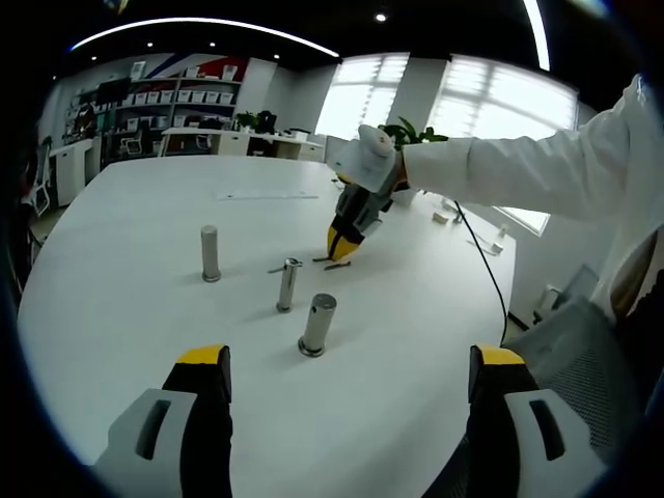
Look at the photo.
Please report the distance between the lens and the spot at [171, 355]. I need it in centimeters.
13.2 centimeters.
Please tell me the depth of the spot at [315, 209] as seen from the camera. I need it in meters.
0.537 meters.
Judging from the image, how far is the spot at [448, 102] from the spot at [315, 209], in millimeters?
2761 millimeters.
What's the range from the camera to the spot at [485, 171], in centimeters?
23.9 centimeters.
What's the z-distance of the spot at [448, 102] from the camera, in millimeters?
2100 millimeters.
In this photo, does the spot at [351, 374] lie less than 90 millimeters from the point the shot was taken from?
No.
